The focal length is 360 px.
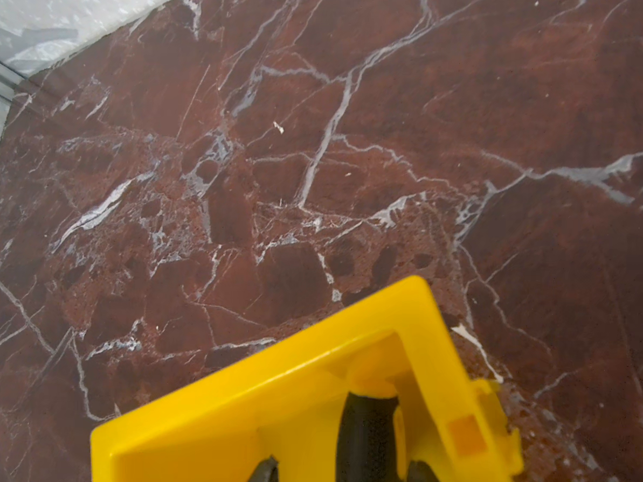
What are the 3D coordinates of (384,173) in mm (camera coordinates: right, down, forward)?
(33, -32, 189)

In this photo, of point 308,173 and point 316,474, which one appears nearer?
point 316,474

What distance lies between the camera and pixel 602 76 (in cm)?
15.2

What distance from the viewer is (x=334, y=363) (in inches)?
3.77

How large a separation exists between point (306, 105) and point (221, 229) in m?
0.089

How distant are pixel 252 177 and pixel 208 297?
74 millimetres

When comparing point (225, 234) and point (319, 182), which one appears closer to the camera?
point (319, 182)

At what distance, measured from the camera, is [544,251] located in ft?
0.468

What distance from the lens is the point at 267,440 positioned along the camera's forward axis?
6.72 inches

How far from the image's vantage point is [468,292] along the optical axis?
5.97 inches

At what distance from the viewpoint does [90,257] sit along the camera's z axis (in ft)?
0.955

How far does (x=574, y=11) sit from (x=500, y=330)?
0.140 metres

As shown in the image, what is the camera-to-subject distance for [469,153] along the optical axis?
6.71 inches

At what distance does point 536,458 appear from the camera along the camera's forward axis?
123 mm

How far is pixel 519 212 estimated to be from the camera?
0.497 ft

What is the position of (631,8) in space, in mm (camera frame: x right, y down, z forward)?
(132, -92, 156)

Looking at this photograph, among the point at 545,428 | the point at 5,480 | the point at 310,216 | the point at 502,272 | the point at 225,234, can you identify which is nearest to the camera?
the point at 545,428

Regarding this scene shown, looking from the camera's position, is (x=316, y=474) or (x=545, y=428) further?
(x=316, y=474)

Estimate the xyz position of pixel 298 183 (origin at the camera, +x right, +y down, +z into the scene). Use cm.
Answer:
(-1.3, -3.0, 21.4)

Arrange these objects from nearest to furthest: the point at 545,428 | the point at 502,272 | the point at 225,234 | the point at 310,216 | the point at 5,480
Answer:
the point at 545,428 < the point at 502,272 < the point at 310,216 < the point at 225,234 < the point at 5,480

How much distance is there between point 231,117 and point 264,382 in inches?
8.02

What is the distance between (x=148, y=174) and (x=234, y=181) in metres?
0.089

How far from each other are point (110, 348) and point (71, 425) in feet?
0.182
